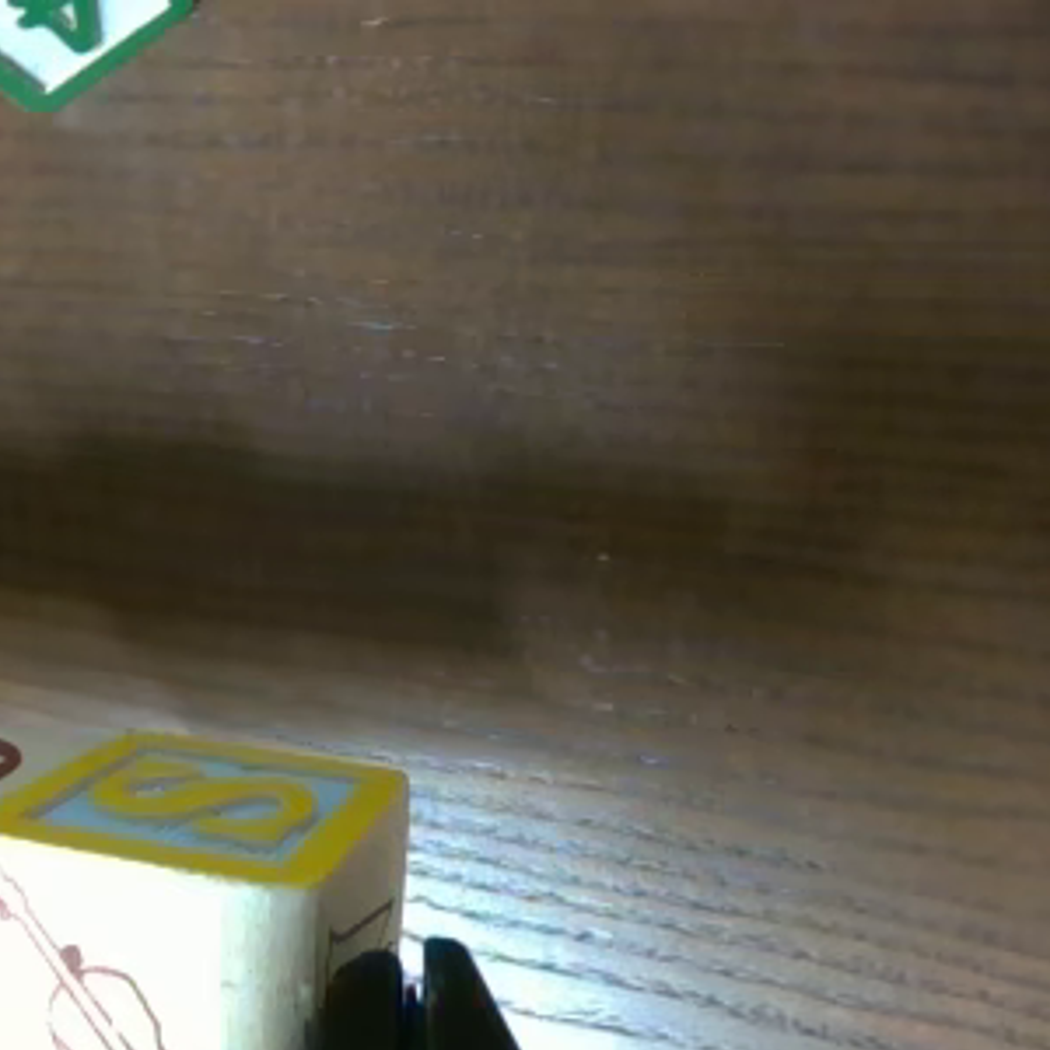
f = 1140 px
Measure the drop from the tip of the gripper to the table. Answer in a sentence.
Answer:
The tips are 2.5 inches up.
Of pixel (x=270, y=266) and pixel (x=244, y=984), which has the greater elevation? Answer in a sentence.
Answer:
It's pixel (x=244, y=984).
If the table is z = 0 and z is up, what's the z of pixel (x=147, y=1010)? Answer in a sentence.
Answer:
It's 3.1 inches up.
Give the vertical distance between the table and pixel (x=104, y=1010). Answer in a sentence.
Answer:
It's 3.1 inches up.
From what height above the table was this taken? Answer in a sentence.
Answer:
The camera is at 6.0 inches.
